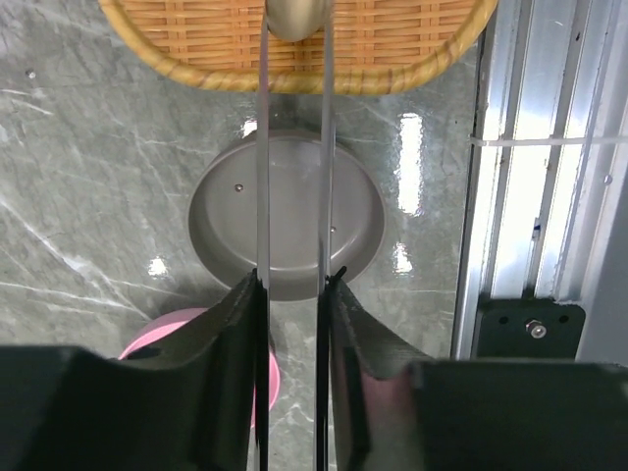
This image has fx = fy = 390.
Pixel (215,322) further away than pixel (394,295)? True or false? false
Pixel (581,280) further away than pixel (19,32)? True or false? true
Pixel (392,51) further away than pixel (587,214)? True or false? false
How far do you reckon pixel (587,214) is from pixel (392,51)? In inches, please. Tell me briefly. The actual distance between pixel (587,214) and pixel (392,51) is close to 6.4 in.
